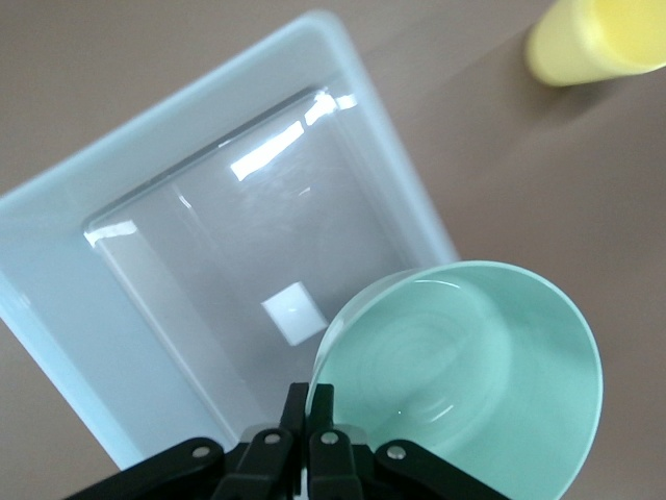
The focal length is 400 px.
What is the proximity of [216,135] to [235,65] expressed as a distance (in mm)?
98

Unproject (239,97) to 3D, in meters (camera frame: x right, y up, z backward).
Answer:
(-0.059, 0.096, -0.247)

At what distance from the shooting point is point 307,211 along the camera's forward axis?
1.057 feet

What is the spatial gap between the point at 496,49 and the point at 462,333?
0.231m

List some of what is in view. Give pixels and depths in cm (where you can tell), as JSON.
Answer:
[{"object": "bowl", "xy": [467, 384], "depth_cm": 20.5}, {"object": "clear bin", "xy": [62, 344]}, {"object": "cup", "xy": [598, 41], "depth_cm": 23.2}]

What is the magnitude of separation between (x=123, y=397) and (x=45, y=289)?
87 millimetres

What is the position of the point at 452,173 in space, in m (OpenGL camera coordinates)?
(0.092, 0.065, -0.321)

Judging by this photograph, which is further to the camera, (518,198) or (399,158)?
(518,198)

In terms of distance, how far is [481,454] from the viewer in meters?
0.199

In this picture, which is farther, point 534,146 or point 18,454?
point 18,454

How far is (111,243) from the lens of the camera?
322 mm

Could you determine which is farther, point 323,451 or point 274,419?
point 274,419

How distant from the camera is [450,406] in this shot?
20.7cm

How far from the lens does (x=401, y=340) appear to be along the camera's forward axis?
19.7 cm

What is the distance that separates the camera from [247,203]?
0.319 meters

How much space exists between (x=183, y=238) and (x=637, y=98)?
376 mm

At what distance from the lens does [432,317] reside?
7.68 inches

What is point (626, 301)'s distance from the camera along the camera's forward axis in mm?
346
